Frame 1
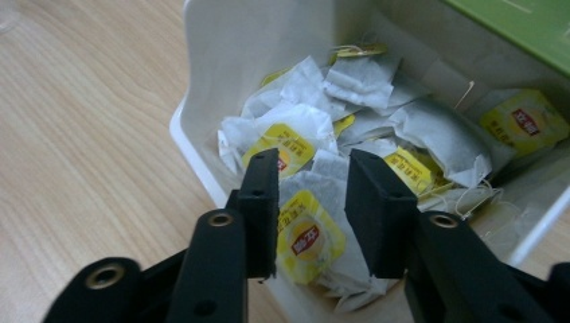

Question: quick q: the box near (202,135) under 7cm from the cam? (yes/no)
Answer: no

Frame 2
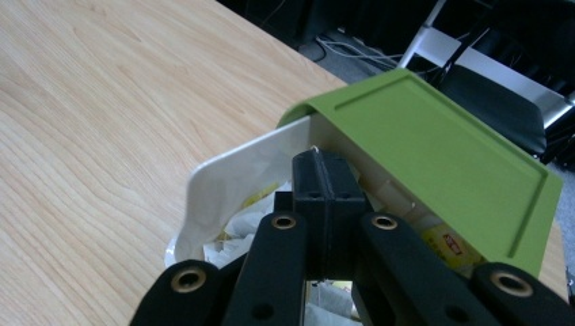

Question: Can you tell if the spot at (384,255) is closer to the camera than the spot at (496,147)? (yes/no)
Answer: yes

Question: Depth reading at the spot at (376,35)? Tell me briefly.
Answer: 192.9cm, roughly.

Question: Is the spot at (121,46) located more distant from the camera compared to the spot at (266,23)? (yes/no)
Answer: no

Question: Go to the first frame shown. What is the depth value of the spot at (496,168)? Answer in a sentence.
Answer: The spot at (496,168) sits about 15.1cm away.

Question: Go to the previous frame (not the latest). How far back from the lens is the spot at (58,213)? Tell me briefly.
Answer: Roughly 16.8cm from the viewpoint.

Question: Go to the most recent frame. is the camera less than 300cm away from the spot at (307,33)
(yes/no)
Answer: yes

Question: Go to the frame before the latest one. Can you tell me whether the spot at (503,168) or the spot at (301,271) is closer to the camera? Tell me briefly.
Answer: Should be the spot at (301,271).

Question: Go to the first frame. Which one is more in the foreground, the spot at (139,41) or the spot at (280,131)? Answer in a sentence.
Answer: The spot at (280,131) is nearer.

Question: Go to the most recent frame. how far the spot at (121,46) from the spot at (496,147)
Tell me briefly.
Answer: approx 41.2cm

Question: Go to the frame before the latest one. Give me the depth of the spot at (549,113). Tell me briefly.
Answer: Estimated at 13.3cm.

